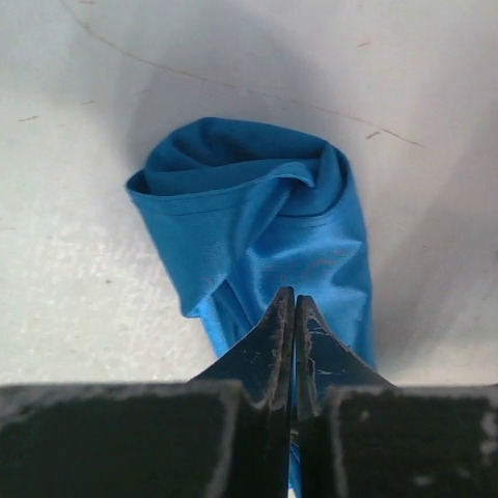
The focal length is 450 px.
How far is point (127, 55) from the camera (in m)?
0.14
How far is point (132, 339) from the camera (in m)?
0.20
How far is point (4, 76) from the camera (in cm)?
12.8
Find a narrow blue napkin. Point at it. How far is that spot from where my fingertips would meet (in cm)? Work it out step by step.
Where the fingertips would meet: at (296, 304), depth ≈ 14.9 cm
Narrow blue napkin: at (242, 191), depth ≈ 13.6 cm
Forward = object depth - fingertip depth = 13.6 - 14.9 = -1.3 cm
Right of the fingertips ≈ -1.6 cm
Down from the fingertips ≈ -3.6 cm
Distance = sqrt(forward^2 + right^2 + down^2) = sqrt((-1.3)^2 + (-1.6)^2 + (-3.6)^2) = 4.1 cm
